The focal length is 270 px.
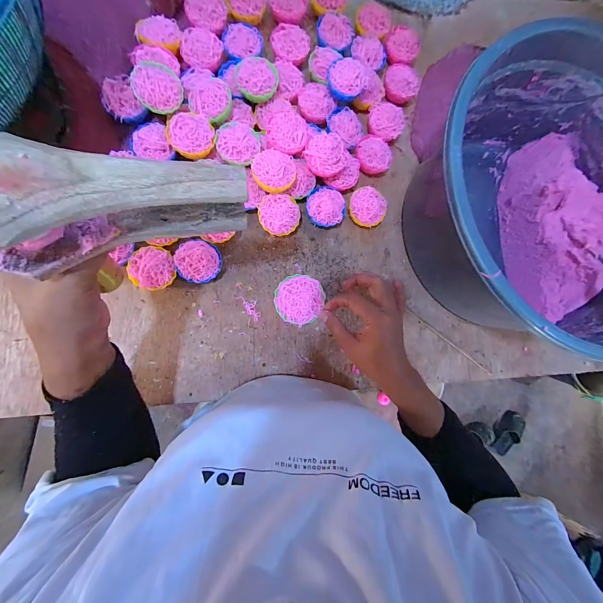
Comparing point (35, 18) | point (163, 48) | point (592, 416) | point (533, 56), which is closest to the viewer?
point (35, 18)

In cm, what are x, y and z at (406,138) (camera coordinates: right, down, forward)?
(18.4, -28.7, 47.8)

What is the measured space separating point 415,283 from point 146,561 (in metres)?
0.45

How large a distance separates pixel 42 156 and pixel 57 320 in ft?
0.40

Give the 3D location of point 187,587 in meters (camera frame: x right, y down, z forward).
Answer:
(-0.069, 0.173, 0.165)

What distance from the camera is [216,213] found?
0.674ft

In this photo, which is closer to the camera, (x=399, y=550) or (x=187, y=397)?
(x=399, y=550)

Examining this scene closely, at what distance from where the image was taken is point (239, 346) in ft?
1.33

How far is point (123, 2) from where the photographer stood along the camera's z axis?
41.1cm

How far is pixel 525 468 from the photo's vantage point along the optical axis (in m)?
1.31

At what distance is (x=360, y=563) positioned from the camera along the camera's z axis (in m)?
0.18

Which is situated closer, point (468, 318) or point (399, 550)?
point (399, 550)

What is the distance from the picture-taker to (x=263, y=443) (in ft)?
0.82

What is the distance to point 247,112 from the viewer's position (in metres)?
0.40

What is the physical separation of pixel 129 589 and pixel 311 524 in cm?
11.5

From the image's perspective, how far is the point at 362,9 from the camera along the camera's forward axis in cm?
44.3

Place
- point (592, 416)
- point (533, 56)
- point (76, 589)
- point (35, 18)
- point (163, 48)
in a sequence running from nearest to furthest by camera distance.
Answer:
point (76, 589) < point (35, 18) < point (533, 56) < point (163, 48) < point (592, 416)

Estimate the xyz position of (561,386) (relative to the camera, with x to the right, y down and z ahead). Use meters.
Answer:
(1.265, 0.415, 1.326)

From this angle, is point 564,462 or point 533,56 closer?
point 533,56

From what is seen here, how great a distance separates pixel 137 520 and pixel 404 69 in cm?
65.1

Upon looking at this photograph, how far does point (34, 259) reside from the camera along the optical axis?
0.17 metres

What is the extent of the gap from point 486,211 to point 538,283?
0.513ft

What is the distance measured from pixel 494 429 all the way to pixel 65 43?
1844 millimetres
